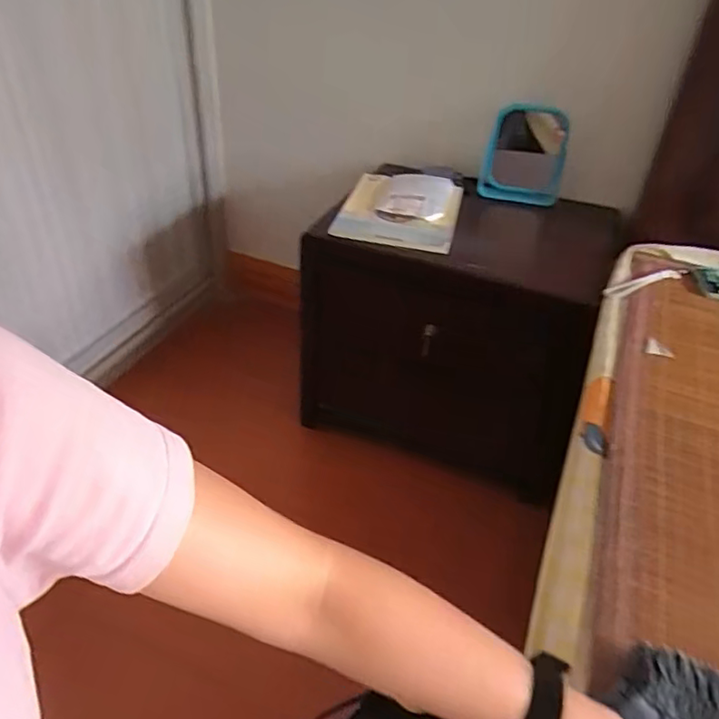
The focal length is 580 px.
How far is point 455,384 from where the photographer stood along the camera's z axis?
111.3 cm

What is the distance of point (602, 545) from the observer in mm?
568

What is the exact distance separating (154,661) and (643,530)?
72.0 centimetres

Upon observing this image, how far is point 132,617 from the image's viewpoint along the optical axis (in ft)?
2.961

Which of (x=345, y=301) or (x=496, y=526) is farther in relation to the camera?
(x=496, y=526)

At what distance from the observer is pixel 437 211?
1040mm

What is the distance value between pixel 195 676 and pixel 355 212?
79.4 cm

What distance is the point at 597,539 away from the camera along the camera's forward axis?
1.891 ft

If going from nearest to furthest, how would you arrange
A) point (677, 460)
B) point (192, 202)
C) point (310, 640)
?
1. point (310, 640)
2. point (677, 460)
3. point (192, 202)

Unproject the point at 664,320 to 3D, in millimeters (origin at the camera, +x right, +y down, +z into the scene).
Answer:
(432, -56, 829)

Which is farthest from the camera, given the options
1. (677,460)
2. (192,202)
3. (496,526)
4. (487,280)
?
(192,202)

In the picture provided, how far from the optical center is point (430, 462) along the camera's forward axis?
1243mm

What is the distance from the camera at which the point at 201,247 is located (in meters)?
1.550

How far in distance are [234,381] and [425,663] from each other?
3.815 ft

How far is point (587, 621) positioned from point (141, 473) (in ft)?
1.333

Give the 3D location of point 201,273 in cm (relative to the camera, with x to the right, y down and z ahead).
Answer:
(-41.6, -22.5, 153.4)

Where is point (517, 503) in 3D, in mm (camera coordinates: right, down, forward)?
(322, 293, 1188)

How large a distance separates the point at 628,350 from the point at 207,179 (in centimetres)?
106.9

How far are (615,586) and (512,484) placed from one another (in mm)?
664

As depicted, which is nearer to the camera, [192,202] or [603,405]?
[603,405]

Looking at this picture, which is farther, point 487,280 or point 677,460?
point 487,280

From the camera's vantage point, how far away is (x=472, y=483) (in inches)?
47.95

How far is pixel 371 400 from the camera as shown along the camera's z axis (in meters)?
1.217
